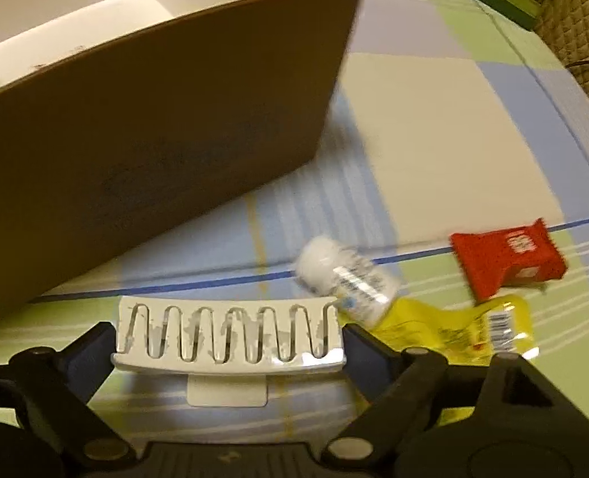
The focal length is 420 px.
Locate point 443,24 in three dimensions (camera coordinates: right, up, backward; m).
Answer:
(0.155, 0.206, -0.356)

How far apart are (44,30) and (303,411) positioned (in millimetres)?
338

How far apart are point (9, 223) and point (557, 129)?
394 millimetres

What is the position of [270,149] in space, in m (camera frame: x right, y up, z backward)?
(-0.011, 0.044, -0.201)

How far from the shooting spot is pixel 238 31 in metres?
0.126

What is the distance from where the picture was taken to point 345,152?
24.9 centimetres

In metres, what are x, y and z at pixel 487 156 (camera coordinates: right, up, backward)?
(0.138, 0.057, -0.271)

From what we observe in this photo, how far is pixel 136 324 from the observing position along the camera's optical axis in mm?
136

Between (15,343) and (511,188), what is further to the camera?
(511,188)

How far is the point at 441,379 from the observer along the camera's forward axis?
91 mm

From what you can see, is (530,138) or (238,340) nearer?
(238,340)

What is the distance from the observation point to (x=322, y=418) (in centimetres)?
17.4

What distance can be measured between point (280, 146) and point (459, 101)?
0.175m

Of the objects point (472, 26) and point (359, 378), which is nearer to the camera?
point (359, 378)

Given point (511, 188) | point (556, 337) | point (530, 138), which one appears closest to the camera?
point (556, 337)

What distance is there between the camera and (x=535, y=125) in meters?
0.303

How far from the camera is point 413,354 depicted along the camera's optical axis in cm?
10.9

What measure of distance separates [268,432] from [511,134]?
27.3cm

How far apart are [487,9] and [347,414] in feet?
1.502

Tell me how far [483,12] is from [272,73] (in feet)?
1.250

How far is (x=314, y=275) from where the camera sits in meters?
0.189

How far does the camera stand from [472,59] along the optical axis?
0.333 m

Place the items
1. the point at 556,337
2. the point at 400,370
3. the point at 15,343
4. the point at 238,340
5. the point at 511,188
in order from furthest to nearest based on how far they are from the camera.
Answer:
the point at 511,188, the point at 556,337, the point at 15,343, the point at 238,340, the point at 400,370
